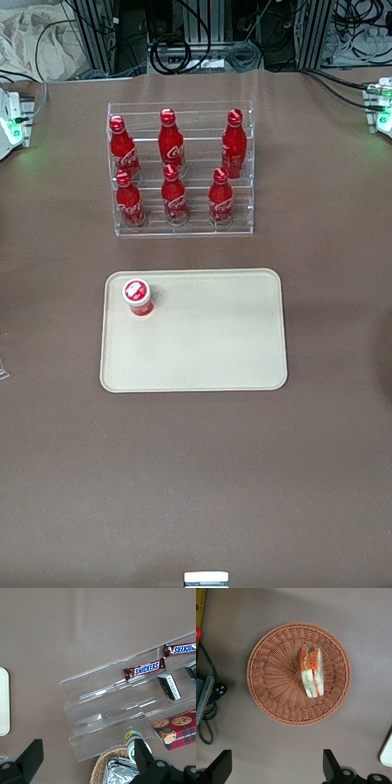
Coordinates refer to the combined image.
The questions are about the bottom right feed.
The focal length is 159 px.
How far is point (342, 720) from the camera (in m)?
0.532
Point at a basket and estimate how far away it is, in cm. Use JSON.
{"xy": [270, 694], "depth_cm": 50.0}
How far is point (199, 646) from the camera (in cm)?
47.1
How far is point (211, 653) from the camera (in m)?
0.477
